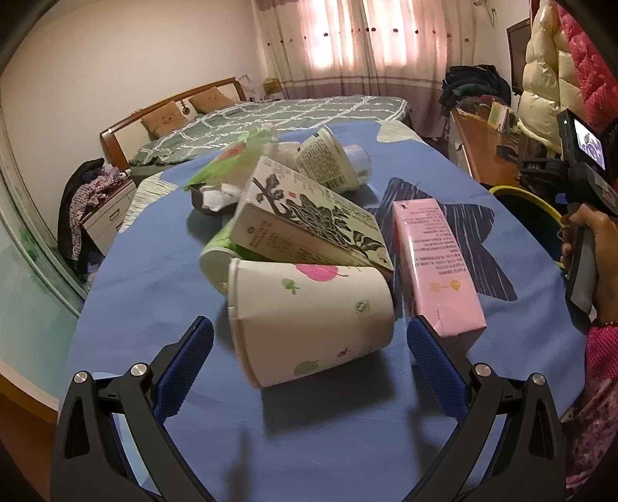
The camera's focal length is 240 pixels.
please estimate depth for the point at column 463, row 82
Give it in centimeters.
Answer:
145.9cm
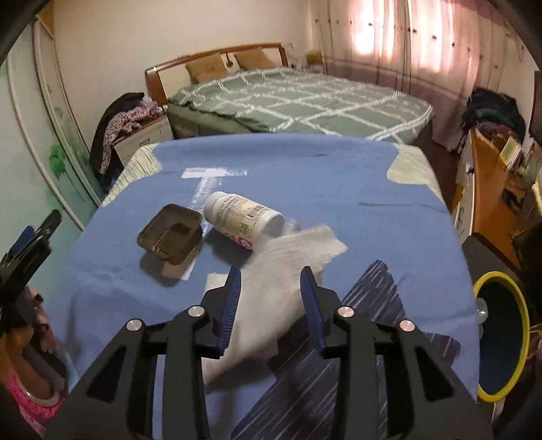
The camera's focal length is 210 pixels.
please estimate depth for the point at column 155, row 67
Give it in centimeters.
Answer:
148.9cm
